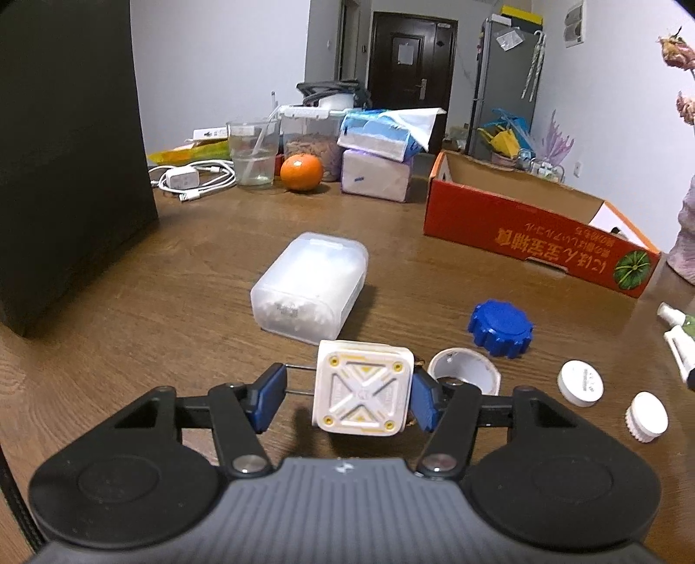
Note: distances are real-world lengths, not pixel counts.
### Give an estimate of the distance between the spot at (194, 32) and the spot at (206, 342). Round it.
approximately 331 cm

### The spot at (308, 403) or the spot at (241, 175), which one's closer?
the spot at (308, 403)

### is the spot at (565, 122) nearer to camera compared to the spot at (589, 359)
no

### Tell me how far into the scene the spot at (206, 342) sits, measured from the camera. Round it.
approximately 21 cm

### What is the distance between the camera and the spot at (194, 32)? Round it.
approximately 205 cm

